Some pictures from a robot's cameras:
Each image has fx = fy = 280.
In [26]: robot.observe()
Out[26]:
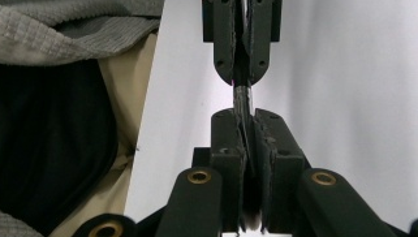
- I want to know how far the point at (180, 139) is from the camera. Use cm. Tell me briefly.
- Roughly 21.3 cm.
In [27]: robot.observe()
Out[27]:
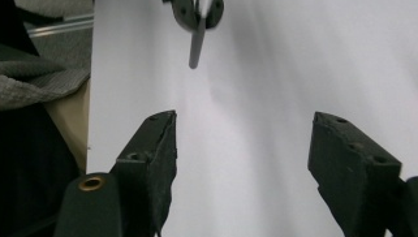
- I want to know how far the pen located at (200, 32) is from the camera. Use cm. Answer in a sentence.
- I'd say 16.2 cm.
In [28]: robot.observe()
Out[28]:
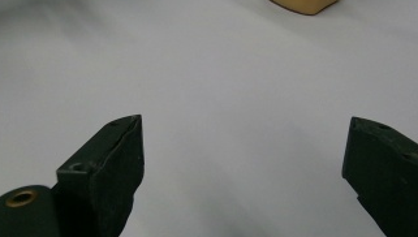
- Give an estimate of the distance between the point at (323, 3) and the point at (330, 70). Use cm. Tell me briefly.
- Best guess: 8.6 cm.
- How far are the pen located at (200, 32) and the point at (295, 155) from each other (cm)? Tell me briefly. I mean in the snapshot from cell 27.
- Roughly 12.8 cm.
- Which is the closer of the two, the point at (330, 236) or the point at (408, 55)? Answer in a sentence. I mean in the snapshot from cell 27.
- The point at (330, 236) is closer.
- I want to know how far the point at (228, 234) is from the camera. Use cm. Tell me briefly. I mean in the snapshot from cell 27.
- Maybe 20.7 cm.
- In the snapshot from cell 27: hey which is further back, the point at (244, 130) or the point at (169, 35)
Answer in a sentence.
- The point at (169, 35) is more distant.
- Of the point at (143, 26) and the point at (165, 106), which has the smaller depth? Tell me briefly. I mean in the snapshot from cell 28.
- The point at (165, 106), I think.
